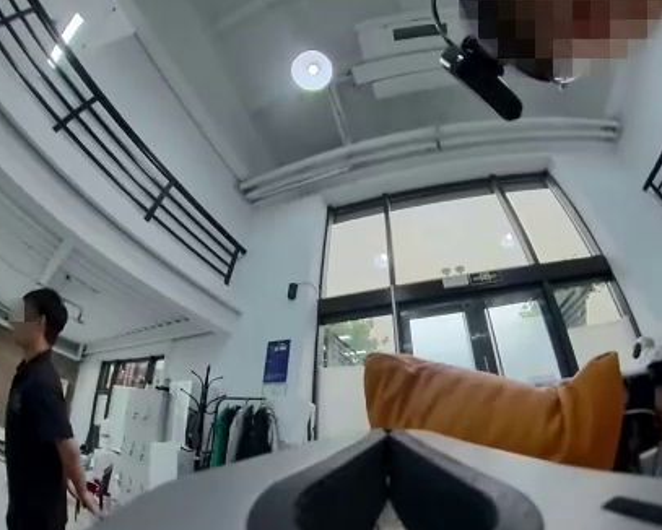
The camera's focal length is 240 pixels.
### depth from camera for the spot at pixel (498, 207)
Use centimetres. Round it. Number only.
286

### Estimate depth: the spot at pixel (179, 204). Use centimetres. Round it. Number only.
281

### What's the z-distance of the spot at pixel (591, 312) from the camera? Use centimetres. Round it. Number only.
160

### How far away does the spot at pixel (490, 368) sit from the point where this was shot? Use centimetres. Round it. Number only.
176

### how far is it the spot at pixel (591, 312) to the spot at pixel (348, 145)
Use centimetres. Round it. Number only.
370

